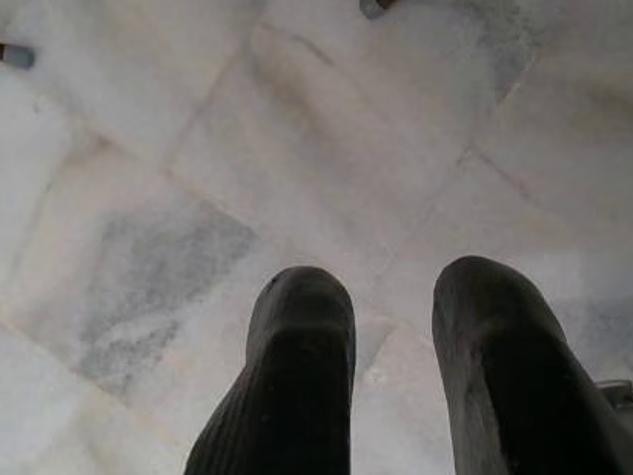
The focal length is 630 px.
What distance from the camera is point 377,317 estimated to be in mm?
640

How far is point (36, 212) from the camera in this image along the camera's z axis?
74.4 cm

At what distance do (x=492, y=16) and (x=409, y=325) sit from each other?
12.62 inches

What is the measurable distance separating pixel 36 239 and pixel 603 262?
0.618 metres

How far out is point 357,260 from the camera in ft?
2.127

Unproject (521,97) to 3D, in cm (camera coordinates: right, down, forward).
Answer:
(20.3, -13.9, 61.9)

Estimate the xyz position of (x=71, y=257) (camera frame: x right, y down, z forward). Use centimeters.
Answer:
(-27.7, 2.3, 72.9)

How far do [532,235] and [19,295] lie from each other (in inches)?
22.68

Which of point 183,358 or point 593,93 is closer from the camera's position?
point 593,93

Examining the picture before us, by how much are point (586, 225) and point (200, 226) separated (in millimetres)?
398

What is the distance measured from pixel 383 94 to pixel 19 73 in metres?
0.433

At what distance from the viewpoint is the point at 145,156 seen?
0.712 metres

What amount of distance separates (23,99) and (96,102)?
0.315 feet

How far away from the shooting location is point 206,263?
2.256 feet

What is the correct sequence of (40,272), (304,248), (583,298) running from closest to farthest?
(583,298)
(304,248)
(40,272)

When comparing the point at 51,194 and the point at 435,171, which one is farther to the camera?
the point at 51,194

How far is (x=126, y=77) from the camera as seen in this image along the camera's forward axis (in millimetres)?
724

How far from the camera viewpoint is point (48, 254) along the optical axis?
0.737m

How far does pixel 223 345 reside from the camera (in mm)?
678

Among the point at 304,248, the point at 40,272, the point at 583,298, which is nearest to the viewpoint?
the point at 583,298

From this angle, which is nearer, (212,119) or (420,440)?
(420,440)

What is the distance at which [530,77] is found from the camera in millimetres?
618

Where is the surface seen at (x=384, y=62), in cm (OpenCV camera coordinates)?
(7.1, -18.0, 65.3)
